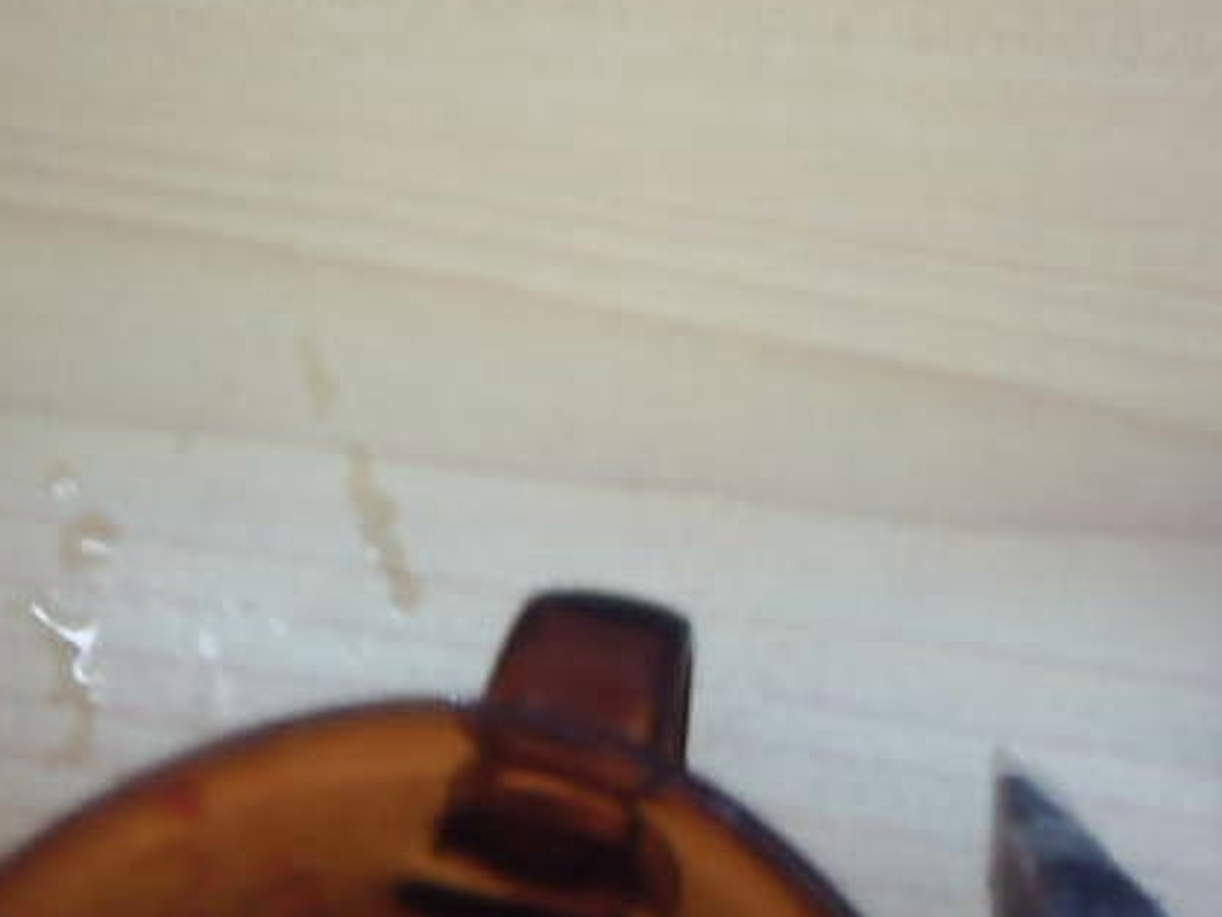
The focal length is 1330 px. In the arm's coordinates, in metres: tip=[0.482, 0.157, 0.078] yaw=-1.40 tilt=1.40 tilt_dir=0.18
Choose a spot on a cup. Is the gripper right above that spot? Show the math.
Cup: at (400, 877)
Going straight down, the gripper lands at: (466, 804)
Gap right in the image: about -0.002 m
Gap up in the image: about -0.011 m
Image right, in the arm's axes = (cos(yaw), sin(yaw)) = (cos(-1.40), sin(-1.40)) = (0.170, -0.985)
Image up, in the arm's axes = (-sin(yaw), cos(yaw)) = (0.985, 0.170)
Move = gap right * image right + gap up * image up = -0.002 * (0.170, -0.985) + (-0.011) * (0.985, 0.170) = (-0.011, 0.000) m
New position = tip + move = (0.482, 0.157) + (-0.011, 0.000) = (0.471, 0.157) m
Distance to move = sqrt((-0.011)^2 + 0.000^2) = 0.011 m
Lined up (within 0.02 m)? 0.011 < 0.02, so yes
